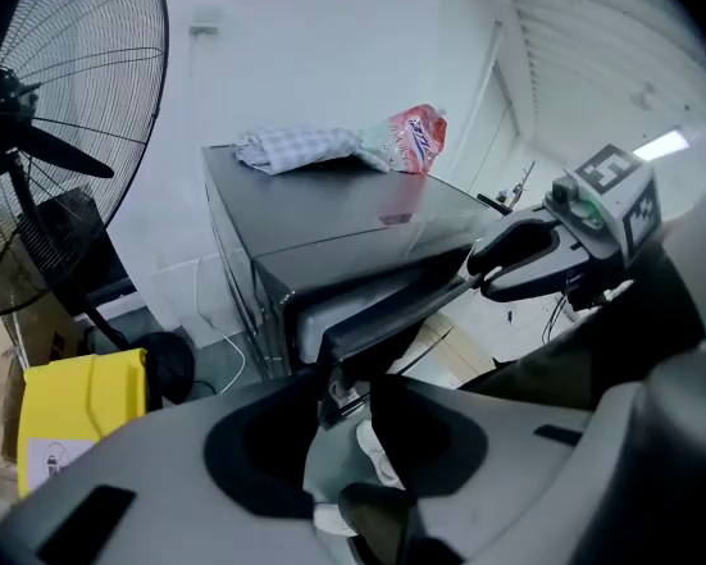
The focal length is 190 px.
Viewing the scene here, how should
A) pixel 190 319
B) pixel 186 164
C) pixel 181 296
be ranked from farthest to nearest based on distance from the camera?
1. pixel 190 319
2. pixel 181 296
3. pixel 186 164

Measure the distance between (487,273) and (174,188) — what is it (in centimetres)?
72.8

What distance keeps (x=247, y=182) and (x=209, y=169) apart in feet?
0.28

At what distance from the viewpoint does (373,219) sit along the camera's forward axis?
0.548 feet

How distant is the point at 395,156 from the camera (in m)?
0.41

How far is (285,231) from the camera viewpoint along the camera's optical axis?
0.397 feet

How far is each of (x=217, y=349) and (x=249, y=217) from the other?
3.046 feet

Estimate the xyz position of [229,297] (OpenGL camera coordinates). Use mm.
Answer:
(-485, -62, -675)

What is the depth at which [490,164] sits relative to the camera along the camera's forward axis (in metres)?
2.67

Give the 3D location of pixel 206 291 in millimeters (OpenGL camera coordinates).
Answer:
(-526, -33, -588)

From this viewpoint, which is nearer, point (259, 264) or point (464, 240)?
point (259, 264)

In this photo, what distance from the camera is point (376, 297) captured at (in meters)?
0.13

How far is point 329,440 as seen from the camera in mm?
651

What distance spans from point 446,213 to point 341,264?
8.68 inches

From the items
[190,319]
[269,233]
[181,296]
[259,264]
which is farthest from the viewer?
[190,319]

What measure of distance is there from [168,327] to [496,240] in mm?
1207

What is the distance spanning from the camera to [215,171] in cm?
18.9

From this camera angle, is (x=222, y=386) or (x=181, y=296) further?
(x=222, y=386)

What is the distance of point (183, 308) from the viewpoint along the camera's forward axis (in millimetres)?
561

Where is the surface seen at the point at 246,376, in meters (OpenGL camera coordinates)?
(-0.465, -0.418, -0.730)

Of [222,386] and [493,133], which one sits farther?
[493,133]

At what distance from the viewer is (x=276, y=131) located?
0.21 meters

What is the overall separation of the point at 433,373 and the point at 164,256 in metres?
1.42
